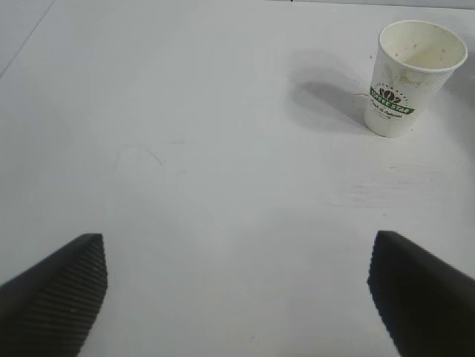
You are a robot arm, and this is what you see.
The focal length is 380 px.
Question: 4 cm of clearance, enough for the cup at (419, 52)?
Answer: No

